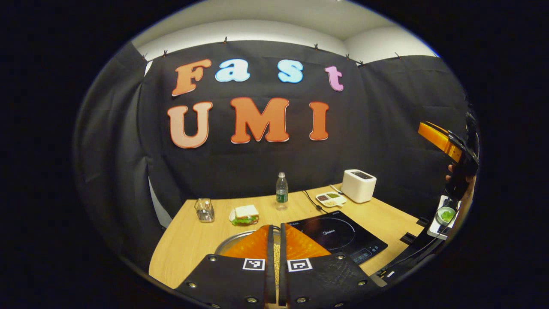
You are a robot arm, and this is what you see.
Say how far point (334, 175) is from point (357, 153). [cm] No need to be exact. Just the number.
25
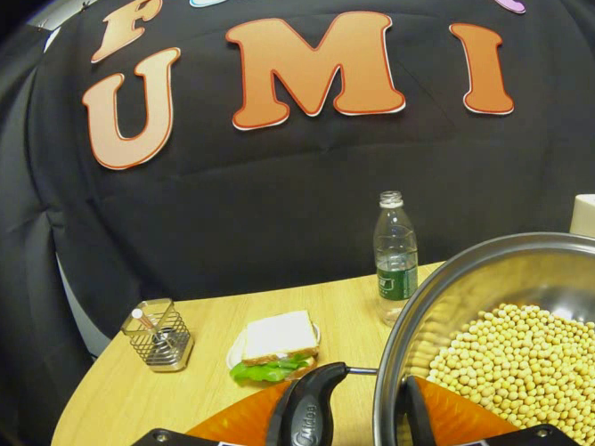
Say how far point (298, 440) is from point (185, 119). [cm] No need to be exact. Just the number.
52
